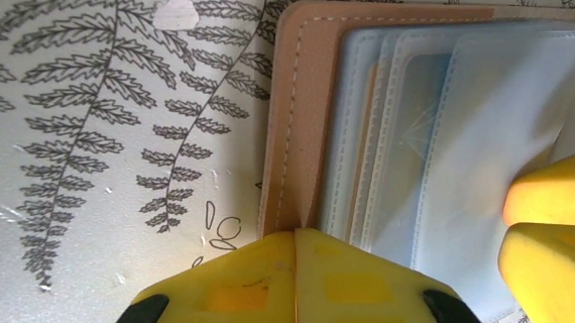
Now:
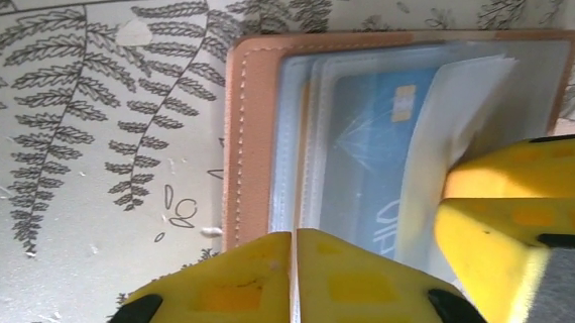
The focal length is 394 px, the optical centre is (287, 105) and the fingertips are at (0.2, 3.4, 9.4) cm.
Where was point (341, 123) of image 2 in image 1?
[410, 114]
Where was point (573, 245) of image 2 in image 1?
out of view
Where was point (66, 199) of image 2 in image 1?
[88, 221]
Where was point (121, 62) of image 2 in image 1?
[159, 50]
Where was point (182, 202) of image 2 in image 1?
[224, 221]
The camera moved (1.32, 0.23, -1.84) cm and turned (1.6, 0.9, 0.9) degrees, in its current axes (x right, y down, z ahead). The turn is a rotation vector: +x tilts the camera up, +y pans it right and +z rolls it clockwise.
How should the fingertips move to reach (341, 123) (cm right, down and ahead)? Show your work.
Same point in image 1: (410, 114)
Lens distortion: small
Corrected for the turn = (410, 114) rotated by (-1.6, -0.9, -0.9) degrees = (404, 123)
Shift in x = 404 − 341 = 63 px
Pixels from centre = 404 − 287 = 117 px
Depth = (focal length × move right − pixels from centre × move ahead) ÷ shift = (394 × 1.32 − 117 × (-1.84)) ÷ 63 = (520.08 − (-215.28)) ÷ 63 = 735.36 ÷ 63 = 11.7 cm
Right of the camera = (x − centre x) × depth ÷ focal length = (341 − 287) × 11.7 ÷ 394 = 1.6 cm
Down from the camera = (y − centre y) × depth ÷ focal length = (123 − 105) × 11.7 ÷ 394 = 0.5 cm
From the fingertips = (right, down, depth) − fingertips = (1.6, 0.5, 11.7) − (0.2, 3.4, 9.4) = (1.4, -2.9, 2.3) cm
Would the fingertips close on that exact spot? no
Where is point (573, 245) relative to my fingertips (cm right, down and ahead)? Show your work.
Same point in image 1: out of view, so can't triangulate
Depth ≈ 9.2 cm
Right of the camera = (x − centre x) × depth ÷ focal length = (573 − 287) × 9.2 ÷ 394 = 6.7 cm
Down from the camera = (y − centre y) × depth ÷ focal length = (245 − 105) × 9.2 ÷ 394 = 3.3 cm
From the fingertips = (right, down, depth) − fingertips = (6.7, 3.3, 9.2) − (0.2, 3.4, 9.4) = (6.5, -0.1, -0.2) cm
Would the fingertips close on that exact spot? no
